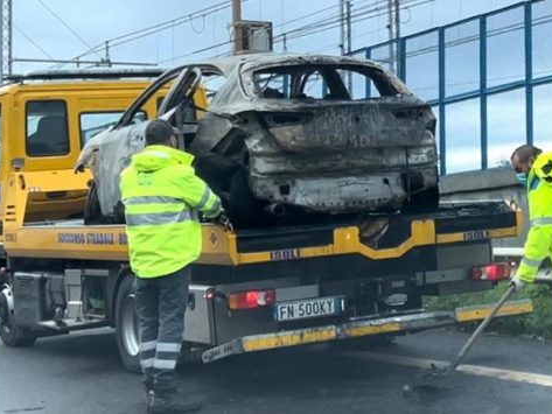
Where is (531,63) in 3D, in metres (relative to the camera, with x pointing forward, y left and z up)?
(12.88, -3.17, 1.78)

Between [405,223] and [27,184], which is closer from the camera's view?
[405,223]

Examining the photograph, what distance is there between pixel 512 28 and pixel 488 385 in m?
7.38

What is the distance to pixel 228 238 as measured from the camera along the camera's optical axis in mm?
6482

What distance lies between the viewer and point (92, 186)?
8872mm

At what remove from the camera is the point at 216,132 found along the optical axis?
7127 mm

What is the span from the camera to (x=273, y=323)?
6918mm

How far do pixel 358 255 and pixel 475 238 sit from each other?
101 centimetres

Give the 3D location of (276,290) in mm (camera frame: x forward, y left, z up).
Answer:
(6785, 0, -554)

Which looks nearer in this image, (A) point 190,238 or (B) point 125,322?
(A) point 190,238

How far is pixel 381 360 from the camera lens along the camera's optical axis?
317 inches

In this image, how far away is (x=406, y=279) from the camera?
7.36 metres

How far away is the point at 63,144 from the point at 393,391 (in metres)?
4.78

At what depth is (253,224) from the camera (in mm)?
7085

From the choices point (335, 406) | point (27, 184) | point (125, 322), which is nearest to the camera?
point (335, 406)

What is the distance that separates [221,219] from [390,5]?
77.5ft

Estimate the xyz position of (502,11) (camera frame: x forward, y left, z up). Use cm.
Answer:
(1326, -290, 251)

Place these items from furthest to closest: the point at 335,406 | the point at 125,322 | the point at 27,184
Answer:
the point at 27,184 > the point at 125,322 > the point at 335,406

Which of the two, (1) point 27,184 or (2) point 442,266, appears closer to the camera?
(2) point 442,266

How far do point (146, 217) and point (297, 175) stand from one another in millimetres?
1060

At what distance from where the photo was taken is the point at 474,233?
746 cm

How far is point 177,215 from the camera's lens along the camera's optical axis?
21.6ft

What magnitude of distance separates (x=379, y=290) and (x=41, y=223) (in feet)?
12.5
